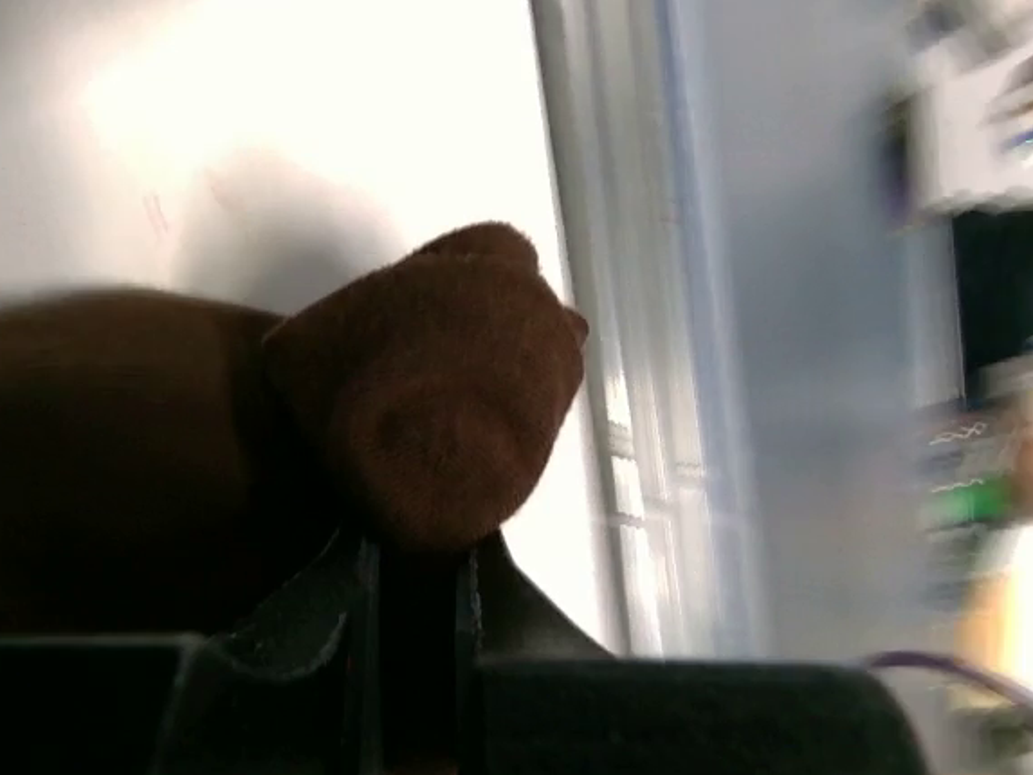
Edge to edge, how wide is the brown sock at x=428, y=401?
About 4.6 centimeters

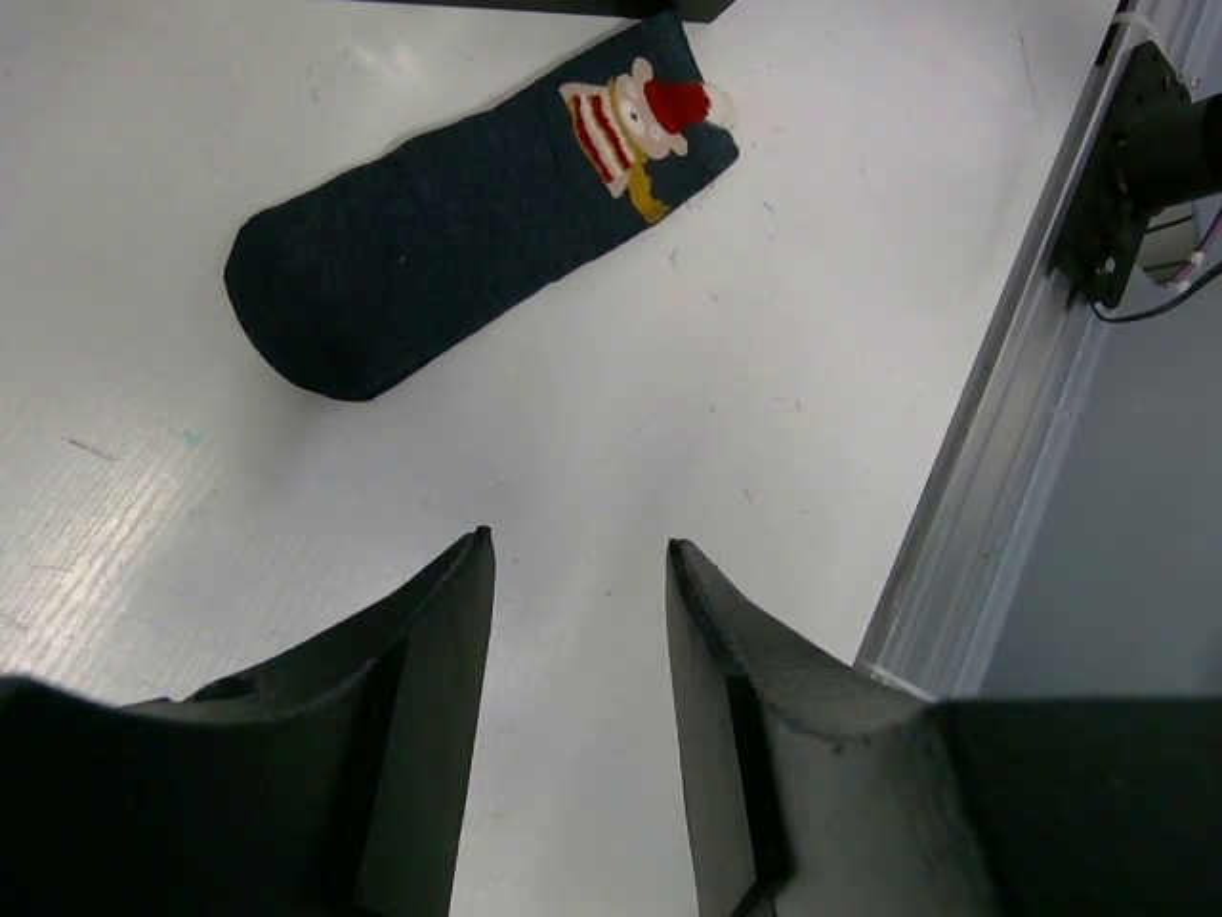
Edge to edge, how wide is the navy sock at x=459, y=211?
About 7.9 centimeters

